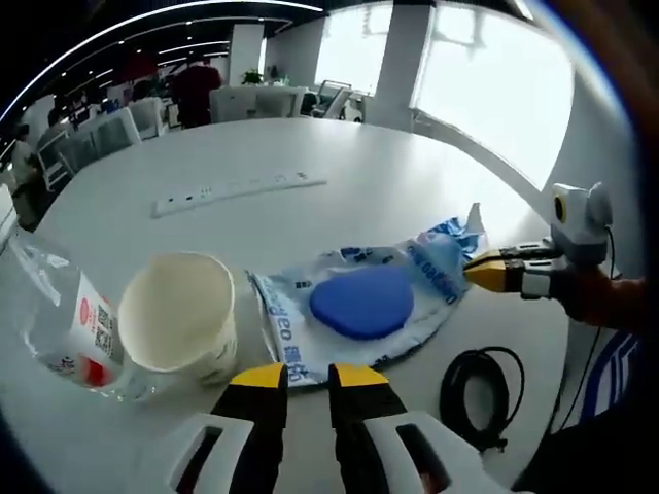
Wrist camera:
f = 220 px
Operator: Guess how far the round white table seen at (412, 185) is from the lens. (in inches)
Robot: 16 in
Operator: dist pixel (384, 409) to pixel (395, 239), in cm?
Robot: 25 cm
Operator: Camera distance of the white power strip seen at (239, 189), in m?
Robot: 0.33 m
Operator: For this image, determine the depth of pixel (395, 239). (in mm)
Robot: 286 mm
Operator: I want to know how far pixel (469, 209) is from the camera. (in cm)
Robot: 39 cm
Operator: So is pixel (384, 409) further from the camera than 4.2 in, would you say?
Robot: no
